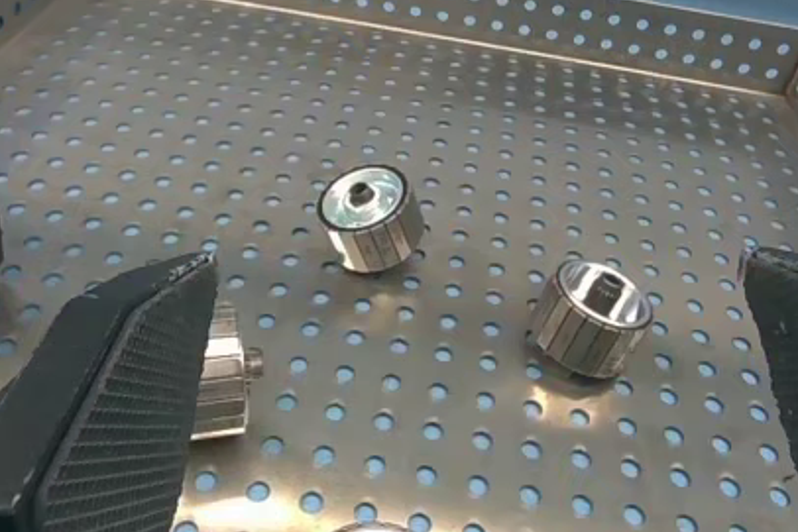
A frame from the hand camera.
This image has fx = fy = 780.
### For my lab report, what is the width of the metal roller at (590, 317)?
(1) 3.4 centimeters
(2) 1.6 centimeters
(1) 3.4 centimeters

